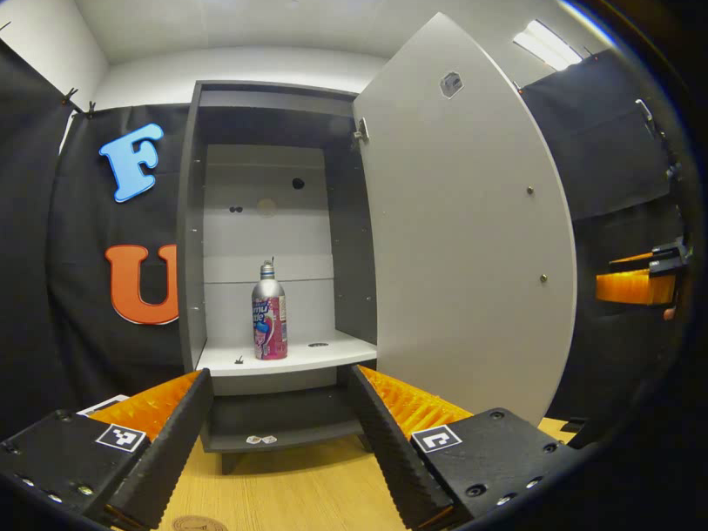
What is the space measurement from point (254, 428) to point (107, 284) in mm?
680

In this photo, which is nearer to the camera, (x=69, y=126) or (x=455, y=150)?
(x=455, y=150)

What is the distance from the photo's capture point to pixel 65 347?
0.510 m

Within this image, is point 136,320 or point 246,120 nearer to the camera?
point 246,120

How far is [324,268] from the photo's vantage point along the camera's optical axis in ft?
2.420

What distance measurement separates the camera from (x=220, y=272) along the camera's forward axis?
62.2 cm

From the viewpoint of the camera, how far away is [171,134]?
31.67 inches

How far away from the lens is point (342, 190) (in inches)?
25.84

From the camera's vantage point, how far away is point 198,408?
0.361 ft

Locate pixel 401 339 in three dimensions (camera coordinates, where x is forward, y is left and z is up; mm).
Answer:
(450, -83, -138)

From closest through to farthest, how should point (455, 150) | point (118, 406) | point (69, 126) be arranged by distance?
point (118, 406) < point (455, 150) < point (69, 126)

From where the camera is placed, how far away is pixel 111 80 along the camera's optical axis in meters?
0.897

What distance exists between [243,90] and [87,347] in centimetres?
99.9

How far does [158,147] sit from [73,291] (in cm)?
68.8

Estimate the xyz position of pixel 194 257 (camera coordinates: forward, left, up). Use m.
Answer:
(0.455, 0.292, 0.014)

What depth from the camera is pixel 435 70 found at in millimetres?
301

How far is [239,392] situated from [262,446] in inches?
9.95

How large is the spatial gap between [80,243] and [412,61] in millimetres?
1083

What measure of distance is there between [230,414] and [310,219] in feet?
1.979

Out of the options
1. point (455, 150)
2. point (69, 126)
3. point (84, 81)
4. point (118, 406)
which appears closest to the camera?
point (118, 406)

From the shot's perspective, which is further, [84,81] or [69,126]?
[84,81]

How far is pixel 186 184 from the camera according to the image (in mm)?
370

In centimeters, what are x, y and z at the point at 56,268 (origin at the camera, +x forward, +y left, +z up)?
(51.6, 95.3, -3.7)
